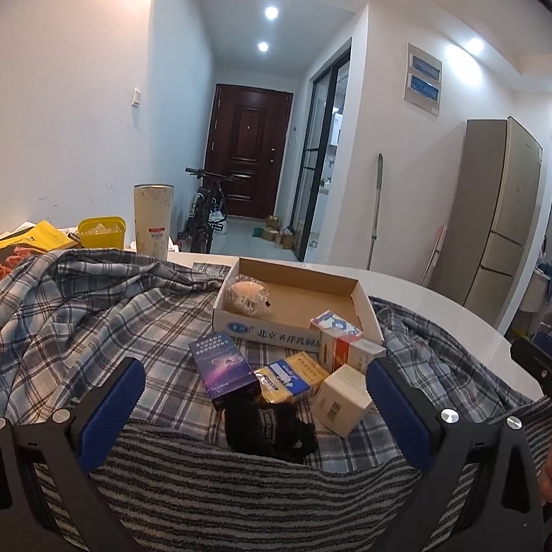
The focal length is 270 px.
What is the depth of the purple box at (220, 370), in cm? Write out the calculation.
True span ≈ 4.8 cm
Edges: (202, 378), (245, 360)
Span in pixels = √((245 - 202)² + (378 - 360)²) = 47 px
Distance = focal length × true span / span in pixels = 270 × 4.8 / 47 = 27.6 cm
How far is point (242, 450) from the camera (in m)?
0.190
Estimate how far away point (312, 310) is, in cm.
44.6
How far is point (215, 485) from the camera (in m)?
0.141
